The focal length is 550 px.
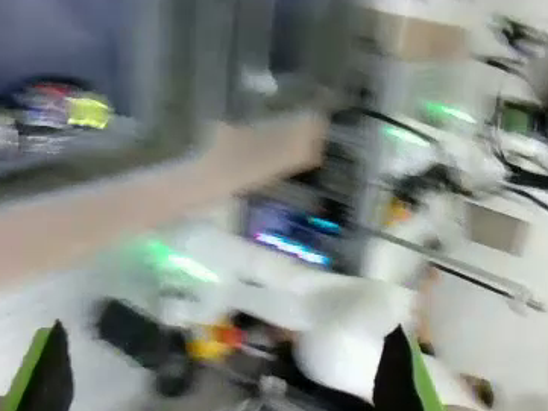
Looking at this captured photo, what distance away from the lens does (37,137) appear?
16.19 inches

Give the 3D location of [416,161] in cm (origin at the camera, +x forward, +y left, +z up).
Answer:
(194.2, -51.6, 15.6)

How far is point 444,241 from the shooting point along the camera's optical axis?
9.025 feet

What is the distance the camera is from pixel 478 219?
2.76m

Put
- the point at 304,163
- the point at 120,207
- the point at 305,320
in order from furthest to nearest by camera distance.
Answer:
the point at 304,163 → the point at 305,320 → the point at 120,207

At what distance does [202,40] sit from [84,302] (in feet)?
1.56

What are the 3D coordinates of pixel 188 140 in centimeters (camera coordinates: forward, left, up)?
(55.5, 8.6, 6.7)

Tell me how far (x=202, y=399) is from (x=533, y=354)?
3.03 metres

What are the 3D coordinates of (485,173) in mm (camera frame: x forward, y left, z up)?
(1708, -688, 101)

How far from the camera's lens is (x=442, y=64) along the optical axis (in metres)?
2.23

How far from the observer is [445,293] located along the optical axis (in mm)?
3666

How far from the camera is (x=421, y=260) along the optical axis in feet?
8.09

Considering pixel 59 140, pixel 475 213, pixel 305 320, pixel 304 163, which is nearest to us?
pixel 59 140

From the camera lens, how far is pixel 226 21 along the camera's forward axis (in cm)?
58.4

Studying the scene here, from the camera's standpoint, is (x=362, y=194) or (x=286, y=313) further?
(x=362, y=194)

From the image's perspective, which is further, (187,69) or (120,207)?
(120,207)

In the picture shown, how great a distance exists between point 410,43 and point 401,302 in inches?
47.98

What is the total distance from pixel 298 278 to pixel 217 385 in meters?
0.47

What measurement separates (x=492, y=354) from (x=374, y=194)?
234.4 cm

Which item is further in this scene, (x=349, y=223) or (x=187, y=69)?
(x=349, y=223)

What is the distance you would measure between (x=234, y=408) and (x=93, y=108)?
899mm

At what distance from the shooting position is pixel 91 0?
462 mm

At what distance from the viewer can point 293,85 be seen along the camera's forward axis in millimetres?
816
